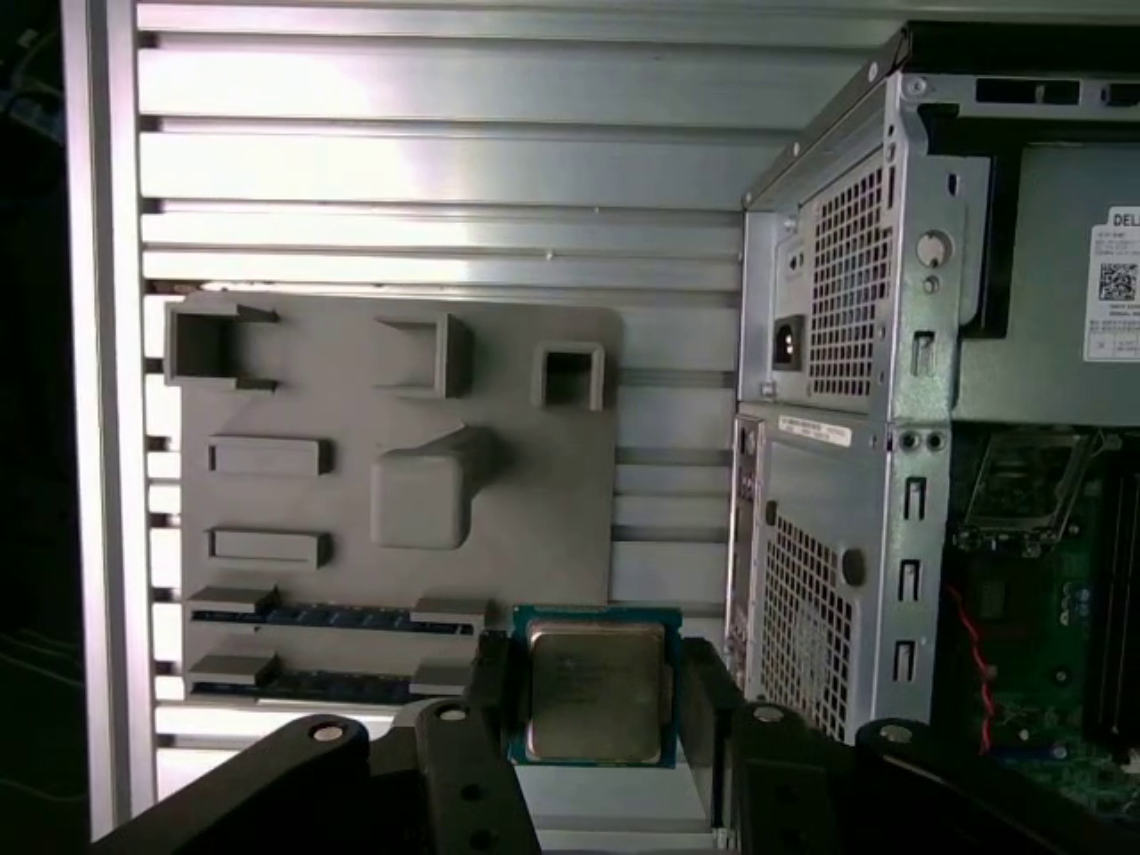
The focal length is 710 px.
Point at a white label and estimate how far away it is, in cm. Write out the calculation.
Location: (1114, 248)
Edge pixels: (1111, 209), (1111, 360)
Size in the image = 360 - 209 = 151 px
Actual size ≈ 4.2 cm
Depth = focal length * actual size / size in the image = 710 * 4.2 / 151 = 19.7 cm
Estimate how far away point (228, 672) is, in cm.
34.2
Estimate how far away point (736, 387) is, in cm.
34.9
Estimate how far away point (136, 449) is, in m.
0.361
